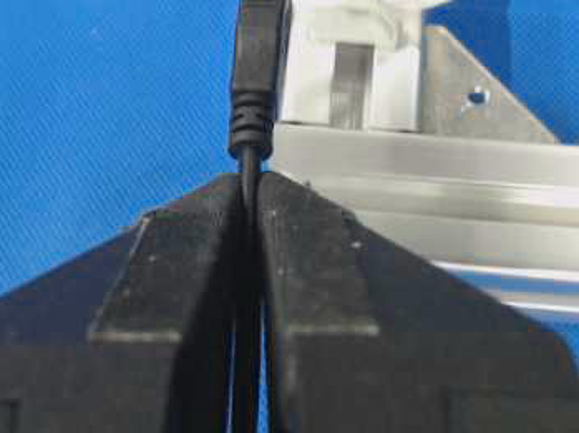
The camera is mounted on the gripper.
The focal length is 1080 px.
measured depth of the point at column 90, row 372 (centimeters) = 7.6
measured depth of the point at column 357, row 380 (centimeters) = 7.7
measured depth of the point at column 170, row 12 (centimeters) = 27.0
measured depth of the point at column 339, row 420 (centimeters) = 7.3
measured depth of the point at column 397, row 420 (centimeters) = 7.3
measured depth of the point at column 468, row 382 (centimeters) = 7.7
